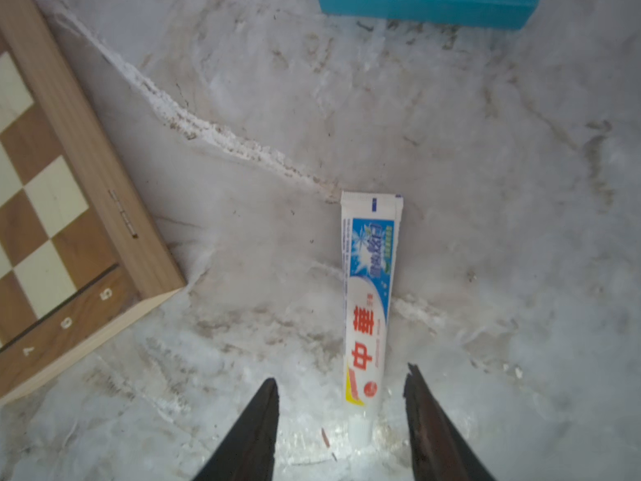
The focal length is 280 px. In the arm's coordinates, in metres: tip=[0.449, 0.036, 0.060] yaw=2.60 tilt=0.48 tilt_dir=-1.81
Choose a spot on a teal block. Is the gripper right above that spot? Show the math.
Teal block: at (426, 8)
Where the gripper would land: (353, 360)
Gap right in the image ≈ 0.030 m
Gap up in the image ≈ 0.140 m
Image right, in the arm's axes = (cos(yaw), sin(yaw)) = (cos(2.60), sin(2.60)) = (-0.857, 0.516)
Image up, in the arm's axes = (-sin(yaw), cos(yaw)) = (-0.516, -0.857)
Move = gap right × image right + gap up × image up = 0.030 × (-0.857, 0.516) + 0.140 × (-0.516, -0.857) = (-0.098, -0.105) m
Target = tip + move = (0.449, 0.036) + (-0.098, -0.105) = (0.351, -0.069) m
Distance to move = √((-0.098)² + (-0.105)²) = 0.144 m
Lined up (within 0.02 m)? 0.144 ≥ 0.02, so no
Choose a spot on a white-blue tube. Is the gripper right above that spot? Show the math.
White-blue tube: at (369, 289)
Where the gripper would land: (353, 360)
Gap right in the image ≈ 0.006 m
Gap up in the image ≈ 0.028 m
Image right, in the arm's axes = (cos(yaw), sin(yaw)) = (cos(2.60), sin(2.60)) = (-0.857, 0.516)
Image up, in the arm's axes = (-sin(yaw), cos(yaw)) = (-0.516, -0.857)
Move = gap right × image right + gap up × image up = 0.006 × (-0.857, 0.516) + 0.028 × (-0.516, -0.857) = (-0.020, -0.021) m
Target = tip + move = (0.449, 0.036) + (-0.020, -0.021) = (0.429, 0.015) m
Distance to move = √((-0.020)² + (-0.021)²) = 0.029 m
Lined up (within 0.02 m)? 0.029 ≥ 0.02, so no
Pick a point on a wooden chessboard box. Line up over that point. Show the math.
Wooden chessboard box: at (31, 203)
Where the gripper would land: (353, 360)
Gap right in the image ≈ -0.144 m
Gap up in the image ≈ 0.063 m
Image right, in the arm's axes = (cos(yaw), sin(yaw)) = (cos(2.60), sin(2.60)) = (-0.857, 0.516)
Image up, in the arm's axes = (-sin(yaw), cos(yaw)) = (-0.516, -0.857)
Move = gap right × image right + gap up × image up = -0.144 × (-0.857, 0.516) + 0.063 × (-0.516, -0.857) = (0.091, -0.128) m
Target = tip + move = (0.449, 0.036) + (0.091, -0.128) = (0.540, -0.092) m
Distance to move = √(0.091² + (-0.128)²) = 0.157 m
Already lined up (within 0.02 m)? 0.157 ≥ 0.02, so no
